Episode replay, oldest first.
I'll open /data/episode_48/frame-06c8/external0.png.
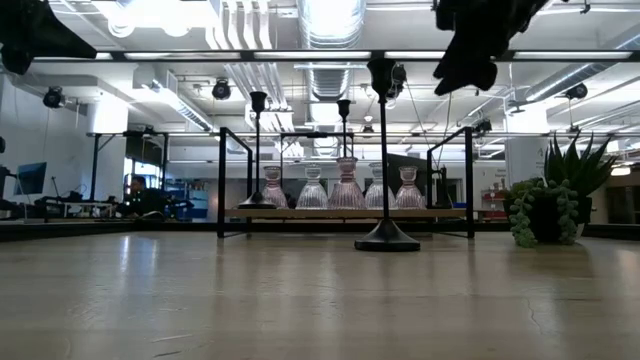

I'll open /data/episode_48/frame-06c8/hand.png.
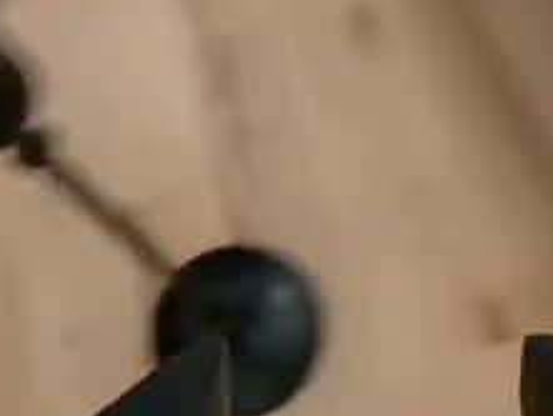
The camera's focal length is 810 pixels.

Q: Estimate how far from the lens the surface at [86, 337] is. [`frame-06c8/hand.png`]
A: 0.333 m.
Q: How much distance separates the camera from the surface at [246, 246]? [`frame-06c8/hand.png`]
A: 0.330 m.
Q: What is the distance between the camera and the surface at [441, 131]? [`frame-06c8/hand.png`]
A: 0.331 m.
